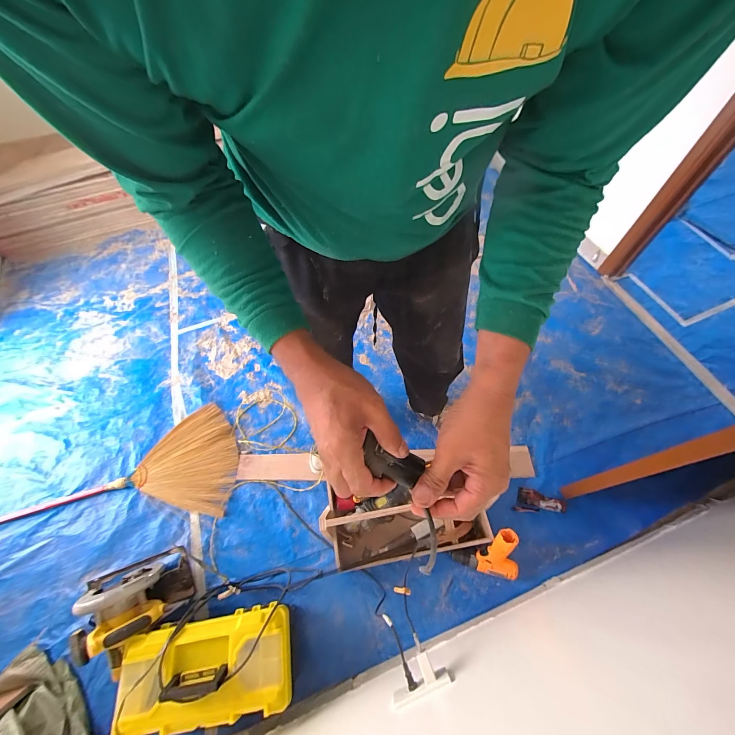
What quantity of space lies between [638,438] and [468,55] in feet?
4.433

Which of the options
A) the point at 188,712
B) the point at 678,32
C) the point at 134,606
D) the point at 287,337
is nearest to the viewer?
the point at 678,32

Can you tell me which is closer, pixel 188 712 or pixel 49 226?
pixel 188 712

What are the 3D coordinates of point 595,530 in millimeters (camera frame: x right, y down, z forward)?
(692, 495, 976)

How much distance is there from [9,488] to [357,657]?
1314mm

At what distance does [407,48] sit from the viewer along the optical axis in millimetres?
181

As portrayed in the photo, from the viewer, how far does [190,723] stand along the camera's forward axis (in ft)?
2.283

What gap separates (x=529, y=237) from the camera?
316mm

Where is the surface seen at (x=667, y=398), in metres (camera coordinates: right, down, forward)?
(1.134, 0.116, 1.212)

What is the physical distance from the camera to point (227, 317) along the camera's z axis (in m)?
1.478

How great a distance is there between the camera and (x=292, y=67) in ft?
0.637

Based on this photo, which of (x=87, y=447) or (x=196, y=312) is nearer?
(x=87, y=447)

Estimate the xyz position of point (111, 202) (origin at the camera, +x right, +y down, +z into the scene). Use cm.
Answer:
(-134.3, -86.5, 168.7)

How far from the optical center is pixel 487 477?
1.004 ft

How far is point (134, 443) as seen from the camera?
1177 millimetres

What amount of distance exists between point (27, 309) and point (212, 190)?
1.866m

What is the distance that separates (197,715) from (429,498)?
85.4 cm

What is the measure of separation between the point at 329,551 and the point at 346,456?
0.856 meters

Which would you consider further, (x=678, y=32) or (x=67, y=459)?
(x=67, y=459)

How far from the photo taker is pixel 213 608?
0.924m

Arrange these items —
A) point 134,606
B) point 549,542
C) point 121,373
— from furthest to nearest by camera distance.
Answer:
1. point 121,373
2. point 549,542
3. point 134,606

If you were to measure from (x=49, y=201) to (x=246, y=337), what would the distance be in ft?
3.751

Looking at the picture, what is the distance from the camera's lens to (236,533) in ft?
3.406
